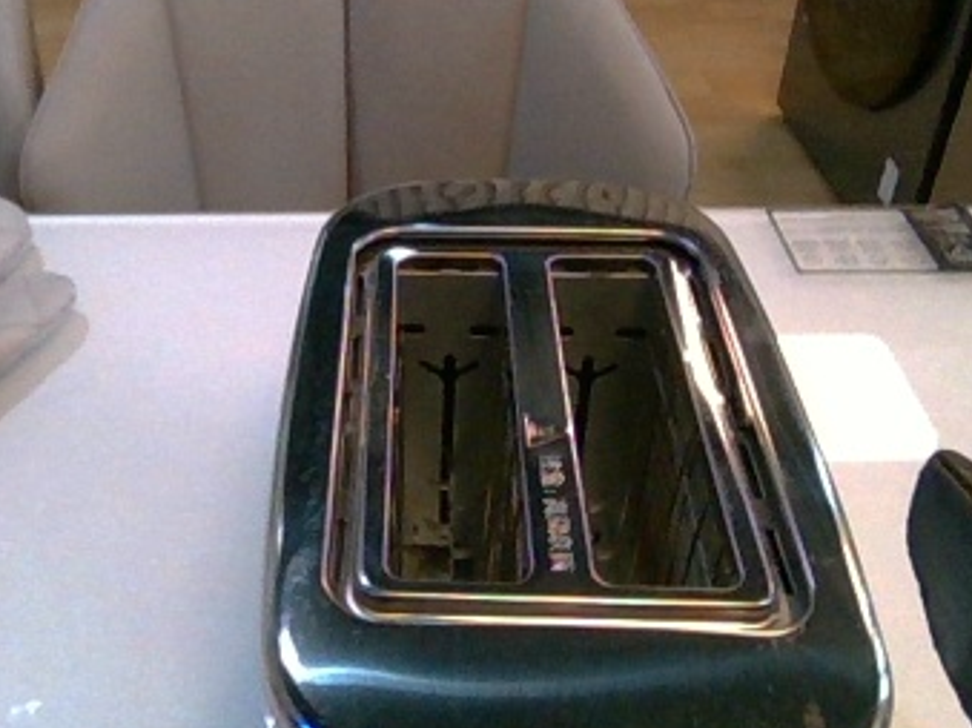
[request] Does the photo show a toaster? (yes/no)
[reply] yes
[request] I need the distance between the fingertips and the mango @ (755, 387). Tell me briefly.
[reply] I can't spot any mango.
